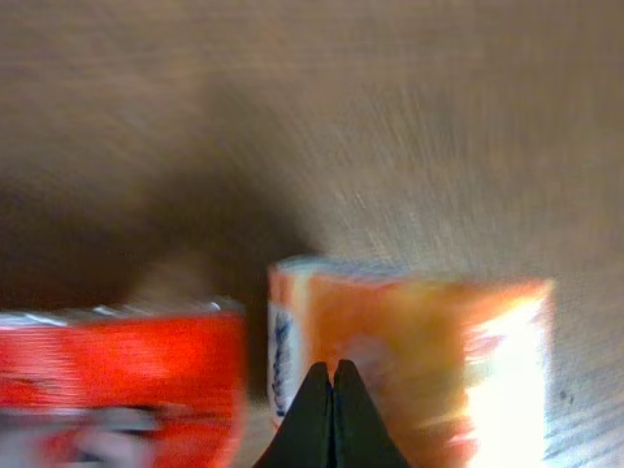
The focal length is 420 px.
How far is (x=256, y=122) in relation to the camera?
0.14 meters

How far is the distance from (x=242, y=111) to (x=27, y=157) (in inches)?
2.47

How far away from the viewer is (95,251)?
12.8 cm

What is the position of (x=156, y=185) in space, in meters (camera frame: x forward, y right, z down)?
(0.133, -0.048, -0.015)

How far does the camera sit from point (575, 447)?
177 mm

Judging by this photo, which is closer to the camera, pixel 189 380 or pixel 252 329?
pixel 189 380

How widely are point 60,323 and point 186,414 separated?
34 mm

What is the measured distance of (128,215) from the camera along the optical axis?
0.428 ft

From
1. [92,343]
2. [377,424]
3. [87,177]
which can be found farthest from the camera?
[87,177]

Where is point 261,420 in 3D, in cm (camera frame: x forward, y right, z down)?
(14.2, -1.7, 6.2)

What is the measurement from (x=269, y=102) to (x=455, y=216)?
81mm

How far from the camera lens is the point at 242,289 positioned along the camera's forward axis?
0.458ft

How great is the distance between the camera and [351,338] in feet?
0.34

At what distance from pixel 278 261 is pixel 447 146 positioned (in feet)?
0.26

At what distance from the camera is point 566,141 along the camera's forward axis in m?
0.17

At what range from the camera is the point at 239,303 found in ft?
0.46

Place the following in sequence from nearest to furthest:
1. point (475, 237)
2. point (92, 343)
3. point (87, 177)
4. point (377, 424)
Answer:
point (377, 424)
point (92, 343)
point (87, 177)
point (475, 237)

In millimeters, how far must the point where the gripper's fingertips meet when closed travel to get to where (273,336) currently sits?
43

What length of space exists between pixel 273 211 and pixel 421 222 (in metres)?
0.06

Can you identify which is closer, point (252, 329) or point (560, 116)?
point (252, 329)

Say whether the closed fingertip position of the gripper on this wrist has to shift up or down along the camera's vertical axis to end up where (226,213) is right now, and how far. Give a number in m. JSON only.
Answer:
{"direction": "up", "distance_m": 0.041}

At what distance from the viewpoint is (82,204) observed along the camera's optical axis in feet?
0.42

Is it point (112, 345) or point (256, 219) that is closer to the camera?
point (112, 345)

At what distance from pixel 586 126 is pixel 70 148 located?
19.8 centimetres

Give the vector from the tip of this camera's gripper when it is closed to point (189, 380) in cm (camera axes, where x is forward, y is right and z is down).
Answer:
(0.4, -3.3, 0.0)

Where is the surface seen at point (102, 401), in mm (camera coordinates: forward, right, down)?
(95, -46, 37)

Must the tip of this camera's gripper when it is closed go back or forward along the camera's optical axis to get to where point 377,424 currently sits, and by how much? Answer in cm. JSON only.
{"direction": "back", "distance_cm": 3.0}
